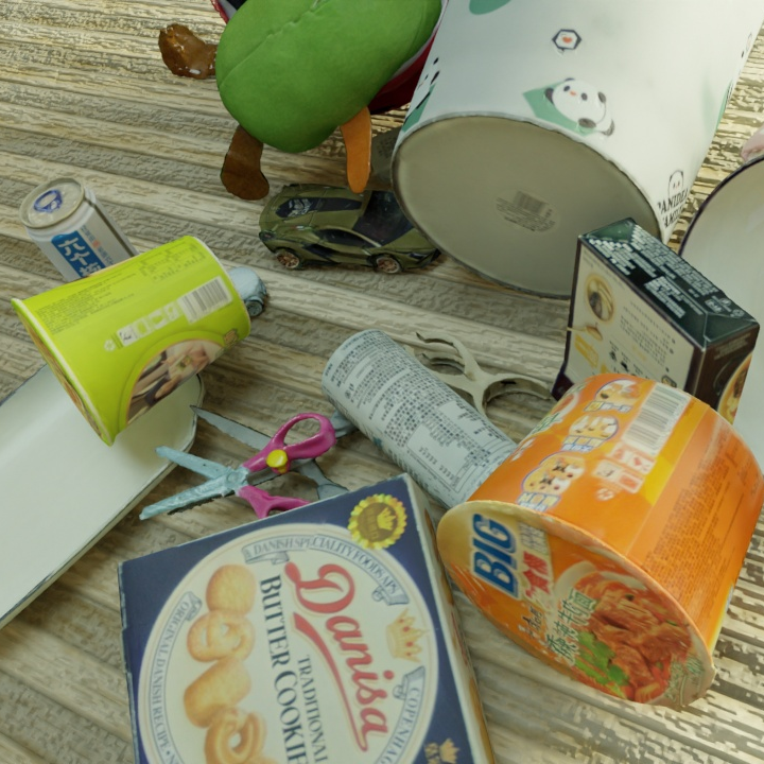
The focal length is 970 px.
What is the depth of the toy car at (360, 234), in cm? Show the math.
Opposite edges: (258, 237), (433, 244)
Actual span ≈ 13.6 cm
Span in the image = sqrt((433 - 258)^2 + (244 - 237)^2) = 175 px
Depth = focal length * actual span / span in the image = 970 * 13.6 / 175 = 75.4 cm
